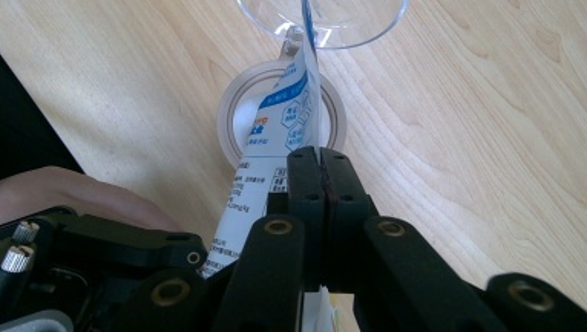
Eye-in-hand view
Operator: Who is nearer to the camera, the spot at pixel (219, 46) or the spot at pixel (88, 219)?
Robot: the spot at pixel (88, 219)
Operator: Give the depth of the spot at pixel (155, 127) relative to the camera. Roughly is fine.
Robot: roughly 28 centimeters
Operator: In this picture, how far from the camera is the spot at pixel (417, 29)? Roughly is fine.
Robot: roughly 31 centimeters
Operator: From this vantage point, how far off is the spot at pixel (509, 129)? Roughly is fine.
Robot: roughly 32 centimeters
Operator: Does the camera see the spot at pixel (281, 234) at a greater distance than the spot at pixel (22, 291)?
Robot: no
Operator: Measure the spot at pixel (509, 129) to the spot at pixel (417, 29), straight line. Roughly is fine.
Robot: roughly 13 centimeters
